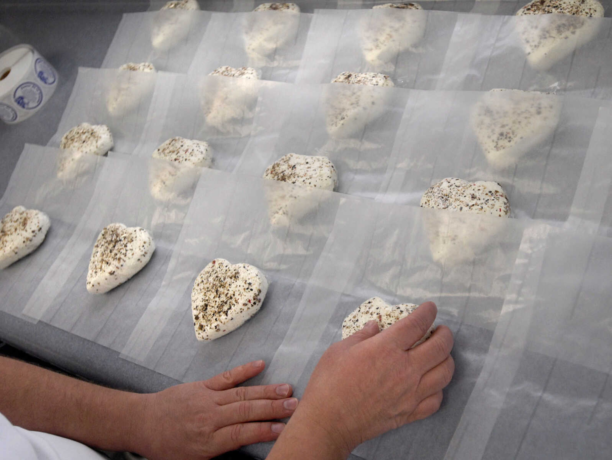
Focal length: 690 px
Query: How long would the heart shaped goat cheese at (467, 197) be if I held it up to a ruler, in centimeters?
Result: 8.3 cm, roughly.
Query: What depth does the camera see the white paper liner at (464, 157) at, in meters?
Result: Close to 0.700 m.
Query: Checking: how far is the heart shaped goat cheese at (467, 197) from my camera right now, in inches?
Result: The camera is 26.2 in from the heart shaped goat cheese at (467, 197).
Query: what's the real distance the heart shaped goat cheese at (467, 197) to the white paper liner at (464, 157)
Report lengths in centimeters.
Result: Approximately 5.5 cm.
